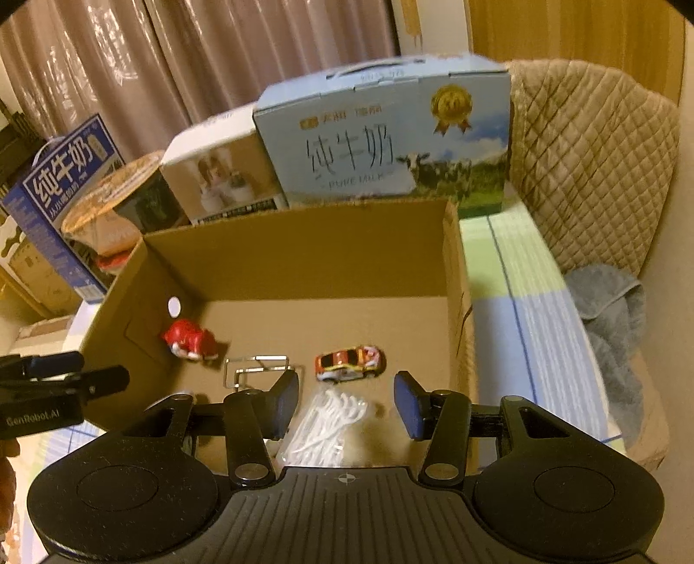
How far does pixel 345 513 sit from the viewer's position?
1.85 inches

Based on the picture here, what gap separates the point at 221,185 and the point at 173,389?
0.819 feet

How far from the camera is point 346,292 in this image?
0.36 meters

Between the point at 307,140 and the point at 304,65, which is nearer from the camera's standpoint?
the point at 307,140

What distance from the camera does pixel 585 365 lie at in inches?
10.02

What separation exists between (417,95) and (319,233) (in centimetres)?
17.4

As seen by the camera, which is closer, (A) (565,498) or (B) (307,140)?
(A) (565,498)

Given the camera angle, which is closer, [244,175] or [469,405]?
[469,405]

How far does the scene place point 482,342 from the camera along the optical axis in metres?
0.30

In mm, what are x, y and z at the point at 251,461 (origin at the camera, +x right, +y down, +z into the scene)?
(-20, 34, 61)

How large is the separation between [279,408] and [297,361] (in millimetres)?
235

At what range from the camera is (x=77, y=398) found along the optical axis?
131mm

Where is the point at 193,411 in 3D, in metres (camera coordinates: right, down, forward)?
(-0.044, 0.032, 0.081)

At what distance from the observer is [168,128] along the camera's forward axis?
115.1 cm

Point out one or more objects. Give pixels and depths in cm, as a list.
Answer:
- toy car (349, 362): 29.6 cm
- cushion (586, 174): 40.3 cm
- towel (615, 320): 47.6 cm

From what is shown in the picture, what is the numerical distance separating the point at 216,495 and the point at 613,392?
2.209 feet

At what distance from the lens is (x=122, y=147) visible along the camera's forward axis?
3.898ft

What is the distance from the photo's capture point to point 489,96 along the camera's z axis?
0.882 feet
